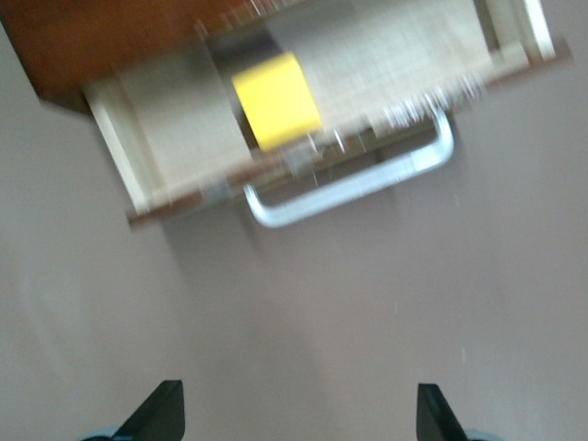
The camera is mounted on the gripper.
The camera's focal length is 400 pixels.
(1) If you widened the canvas to add room next to the yellow block at pixel (279,105) on the side away from the handle, which edge would you extend, right or left?
Solution: left
(2) Spin the picture a full turn in its own plane. Which side of the yellow block at pixel (279,105) is the handle on then, left or right?
Solution: right
